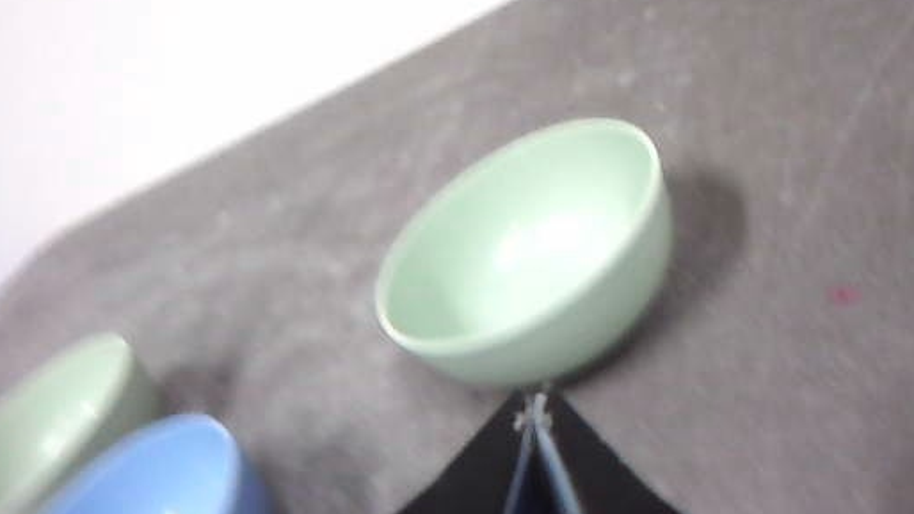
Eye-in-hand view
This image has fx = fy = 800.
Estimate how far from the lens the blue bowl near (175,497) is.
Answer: 377 millimeters from the camera.
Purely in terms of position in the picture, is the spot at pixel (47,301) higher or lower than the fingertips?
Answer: The spot at pixel (47,301) is higher in the picture.
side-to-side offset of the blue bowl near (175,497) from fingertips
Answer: Maybe 168 millimeters left.
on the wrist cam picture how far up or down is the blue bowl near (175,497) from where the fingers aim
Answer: Looks like 170 millimeters down.
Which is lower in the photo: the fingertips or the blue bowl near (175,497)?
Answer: The blue bowl near (175,497) is lower in the photo.
